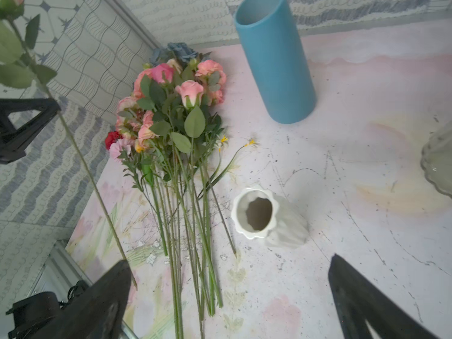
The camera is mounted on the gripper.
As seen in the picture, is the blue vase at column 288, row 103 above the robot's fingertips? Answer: yes
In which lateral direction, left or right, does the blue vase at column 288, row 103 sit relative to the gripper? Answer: right
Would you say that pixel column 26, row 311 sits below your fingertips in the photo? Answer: yes
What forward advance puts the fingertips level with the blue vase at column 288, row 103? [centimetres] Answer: about 29.9 cm
